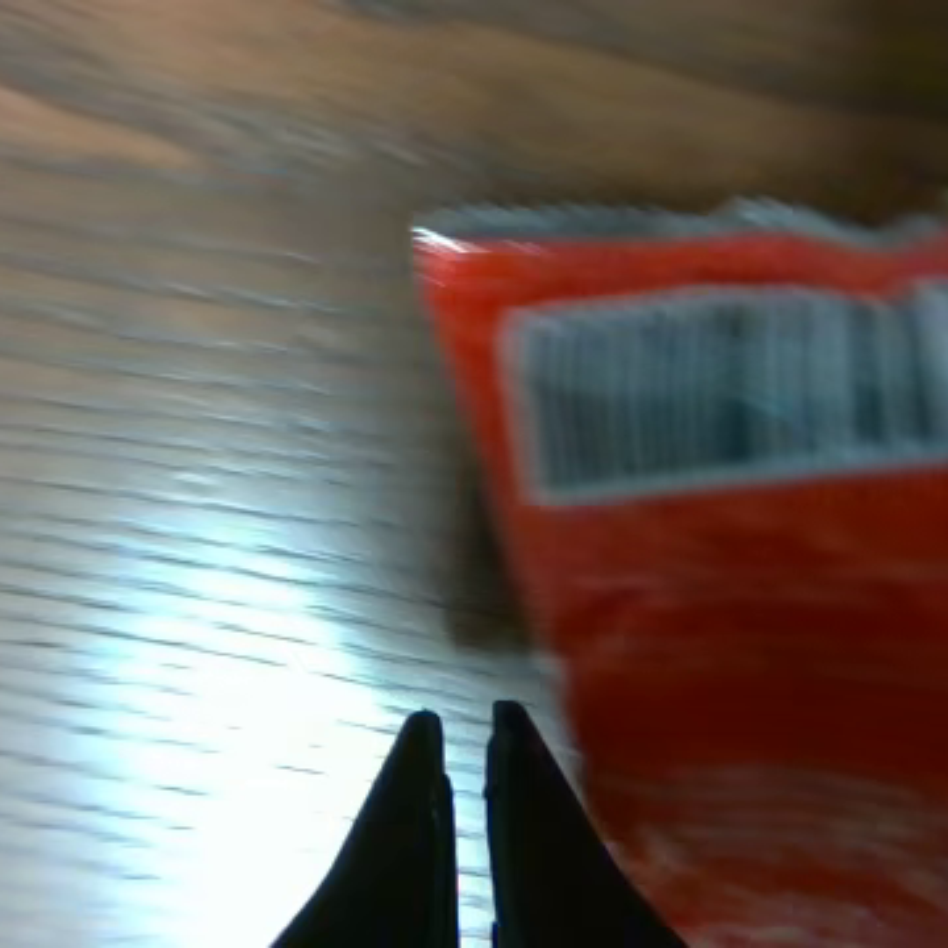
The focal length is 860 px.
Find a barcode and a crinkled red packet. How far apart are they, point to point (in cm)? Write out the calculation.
Barcode: at (714, 385), depth ~ 9.0 cm
Crinkled red packet: at (891, 462), depth ~ 9.0 cm
Offset in the image plane ~ 2.0 cm
Depth offset = 9.0 - 9.0 = 0.0 cm
Distance = sqrt(offset in the image plane**2 + depth offset**2) = sqrt(2.0**2 + 0.0**2) = 2.0 cm
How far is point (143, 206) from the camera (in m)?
0.105
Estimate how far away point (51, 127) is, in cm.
10.4
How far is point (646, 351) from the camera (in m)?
0.091
